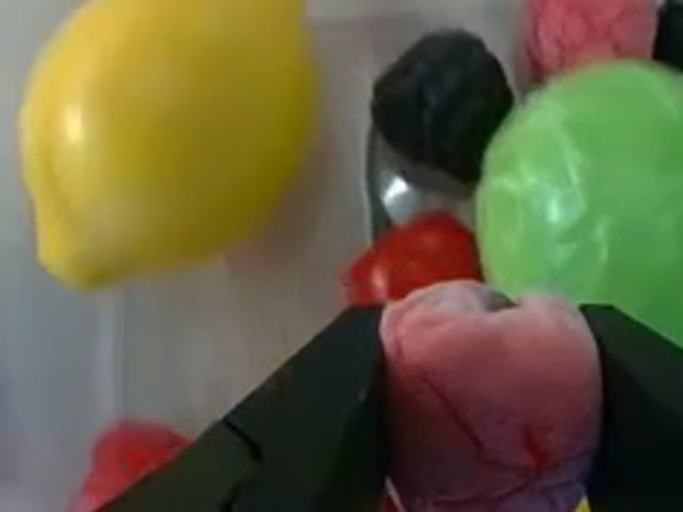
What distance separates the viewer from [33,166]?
142mm

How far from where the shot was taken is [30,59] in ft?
0.58

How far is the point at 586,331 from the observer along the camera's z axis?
9.3cm

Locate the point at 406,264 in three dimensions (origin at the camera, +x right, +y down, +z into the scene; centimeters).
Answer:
(1.0, 0.1, 14.4)

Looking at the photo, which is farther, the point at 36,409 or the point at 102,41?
the point at 36,409

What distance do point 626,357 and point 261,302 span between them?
87mm

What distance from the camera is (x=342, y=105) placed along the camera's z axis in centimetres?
16.9

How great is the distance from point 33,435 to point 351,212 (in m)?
0.07

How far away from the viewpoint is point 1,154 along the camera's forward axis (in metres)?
0.17

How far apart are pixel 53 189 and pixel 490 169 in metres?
0.06

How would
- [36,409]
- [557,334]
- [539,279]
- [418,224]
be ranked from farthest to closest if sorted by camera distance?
[36,409] > [418,224] > [539,279] > [557,334]

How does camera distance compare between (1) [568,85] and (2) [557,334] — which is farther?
(1) [568,85]

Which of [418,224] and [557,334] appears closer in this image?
[557,334]

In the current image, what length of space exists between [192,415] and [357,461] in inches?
3.63

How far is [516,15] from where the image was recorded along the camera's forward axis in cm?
16.8

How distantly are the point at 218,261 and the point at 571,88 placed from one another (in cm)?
7.1

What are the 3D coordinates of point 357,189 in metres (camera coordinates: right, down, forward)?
(0.003, -0.012, 0.167)

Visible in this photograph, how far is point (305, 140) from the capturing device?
154mm

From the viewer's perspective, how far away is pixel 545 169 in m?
0.12

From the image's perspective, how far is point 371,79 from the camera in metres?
0.17

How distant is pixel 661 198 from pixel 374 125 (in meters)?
0.05

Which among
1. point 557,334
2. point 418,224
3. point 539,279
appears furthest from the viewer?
point 418,224

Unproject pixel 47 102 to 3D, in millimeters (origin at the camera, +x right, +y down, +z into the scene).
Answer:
(-42, -22, 138)
